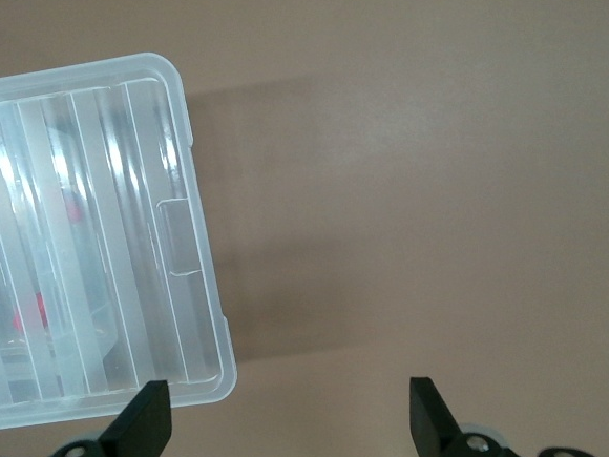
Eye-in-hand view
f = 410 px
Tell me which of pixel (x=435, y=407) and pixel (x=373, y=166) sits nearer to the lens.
Pixel (x=435, y=407)
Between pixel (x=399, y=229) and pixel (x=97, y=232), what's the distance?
42 cm
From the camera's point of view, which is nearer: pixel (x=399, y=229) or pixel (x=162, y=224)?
Pixel (x=162, y=224)
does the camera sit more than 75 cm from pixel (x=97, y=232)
No
